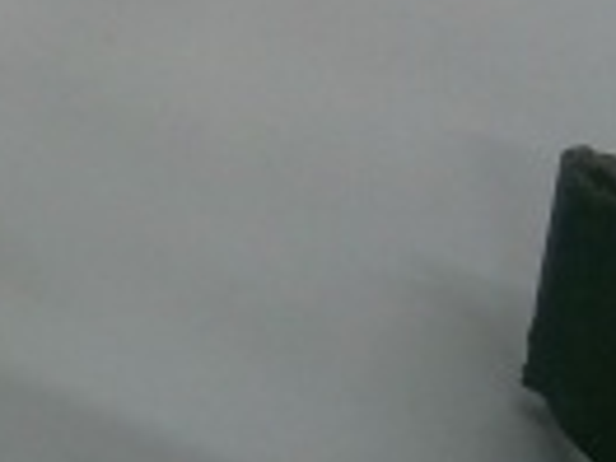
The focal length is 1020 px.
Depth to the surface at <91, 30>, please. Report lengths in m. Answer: Approximately 0.125 m
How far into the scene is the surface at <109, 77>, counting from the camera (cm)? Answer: Approximately 12.4 cm
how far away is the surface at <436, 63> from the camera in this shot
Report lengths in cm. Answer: Approximately 13.2 cm
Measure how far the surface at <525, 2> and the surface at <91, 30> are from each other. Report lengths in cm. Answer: Approximately 5.6 cm
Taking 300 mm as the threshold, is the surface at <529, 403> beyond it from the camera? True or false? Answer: False
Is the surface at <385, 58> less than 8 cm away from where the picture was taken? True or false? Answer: False
